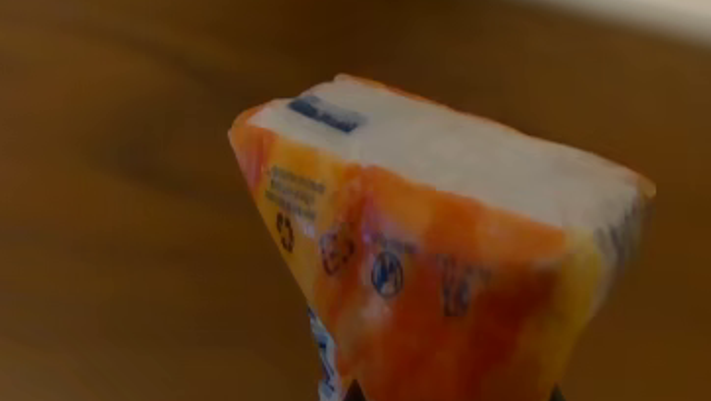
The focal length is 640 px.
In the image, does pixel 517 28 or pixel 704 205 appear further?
pixel 704 205

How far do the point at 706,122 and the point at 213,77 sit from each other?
0.258m

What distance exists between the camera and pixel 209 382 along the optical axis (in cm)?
23.9

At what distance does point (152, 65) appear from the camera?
0.804 feet

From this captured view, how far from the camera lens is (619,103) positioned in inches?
12.22

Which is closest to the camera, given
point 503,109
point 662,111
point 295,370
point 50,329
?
point 50,329

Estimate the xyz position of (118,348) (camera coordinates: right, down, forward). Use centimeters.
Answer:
(-8.0, 5.0, 23.2)

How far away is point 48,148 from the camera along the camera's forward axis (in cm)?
23.2

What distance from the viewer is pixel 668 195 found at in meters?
0.313

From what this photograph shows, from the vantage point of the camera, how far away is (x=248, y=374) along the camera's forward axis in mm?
244

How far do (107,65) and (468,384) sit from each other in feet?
0.696

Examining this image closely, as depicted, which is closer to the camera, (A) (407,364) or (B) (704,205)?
(A) (407,364)

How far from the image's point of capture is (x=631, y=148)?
1.014 ft

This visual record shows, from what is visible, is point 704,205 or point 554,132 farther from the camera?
point 704,205

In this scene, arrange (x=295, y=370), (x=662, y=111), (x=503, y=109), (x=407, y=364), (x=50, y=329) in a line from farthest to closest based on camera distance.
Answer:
(x=662, y=111) → (x=503, y=109) → (x=295, y=370) → (x=50, y=329) → (x=407, y=364)

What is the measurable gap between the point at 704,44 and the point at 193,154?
27.9 cm

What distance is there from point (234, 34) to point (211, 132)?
0.041m

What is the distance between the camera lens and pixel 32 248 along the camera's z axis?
0.228m

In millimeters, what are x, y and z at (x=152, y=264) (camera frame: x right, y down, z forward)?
(-71, 22, 238)

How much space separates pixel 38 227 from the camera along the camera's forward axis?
22.9 centimetres

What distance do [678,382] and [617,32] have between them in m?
0.179

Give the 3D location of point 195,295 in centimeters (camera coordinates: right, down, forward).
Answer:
(-5.7, 3.4, 24.1)
